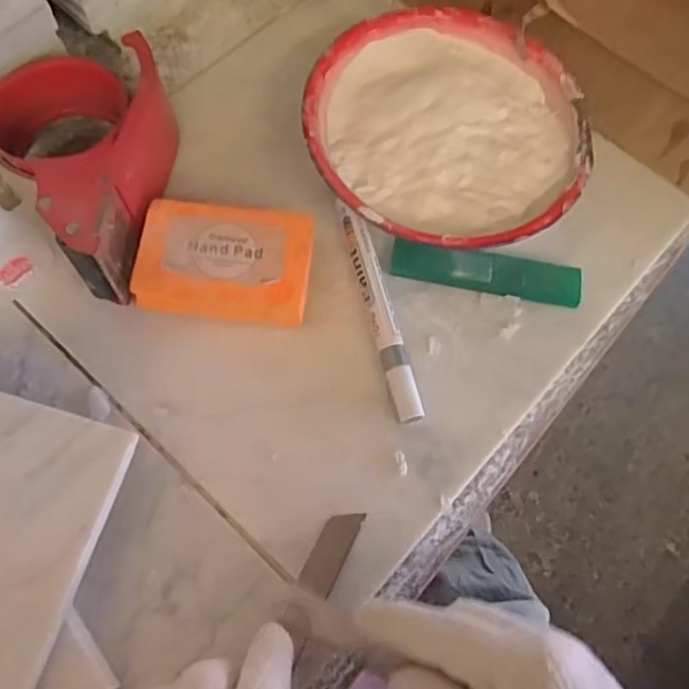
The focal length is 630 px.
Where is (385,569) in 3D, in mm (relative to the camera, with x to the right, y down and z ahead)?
(21, 117, 330)

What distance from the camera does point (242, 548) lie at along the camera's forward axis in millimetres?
327

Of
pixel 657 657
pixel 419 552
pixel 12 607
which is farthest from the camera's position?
pixel 657 657

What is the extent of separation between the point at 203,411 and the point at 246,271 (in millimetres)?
80

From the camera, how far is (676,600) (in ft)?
3.52

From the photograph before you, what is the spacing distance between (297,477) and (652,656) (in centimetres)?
96.9

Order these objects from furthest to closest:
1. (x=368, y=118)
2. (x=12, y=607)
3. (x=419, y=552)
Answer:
(x=368, y=118), (x=419, y=552), (x=12, y=607)

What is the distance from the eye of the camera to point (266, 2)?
1.548ft

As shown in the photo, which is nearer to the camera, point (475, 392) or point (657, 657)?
point (475, 392)

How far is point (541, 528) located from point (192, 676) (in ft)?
3.16

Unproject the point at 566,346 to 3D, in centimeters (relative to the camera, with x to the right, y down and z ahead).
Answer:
(13.4, 0.1, 38.3)

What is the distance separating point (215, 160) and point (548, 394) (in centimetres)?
25.3

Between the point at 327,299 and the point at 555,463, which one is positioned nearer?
the point at 327,299

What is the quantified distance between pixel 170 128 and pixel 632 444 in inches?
42.16

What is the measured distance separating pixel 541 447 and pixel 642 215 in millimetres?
820

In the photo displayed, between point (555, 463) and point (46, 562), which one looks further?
point (555, 463)

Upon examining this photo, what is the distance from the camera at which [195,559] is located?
0.32 meters

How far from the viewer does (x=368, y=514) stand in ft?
1.11

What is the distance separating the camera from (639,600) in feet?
3.49

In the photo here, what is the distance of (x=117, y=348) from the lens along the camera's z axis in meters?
0.36

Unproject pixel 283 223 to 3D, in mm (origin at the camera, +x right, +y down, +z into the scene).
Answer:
(-35, -69, 362)

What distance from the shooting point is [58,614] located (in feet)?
0.93

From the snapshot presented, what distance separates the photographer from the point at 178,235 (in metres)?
0.35
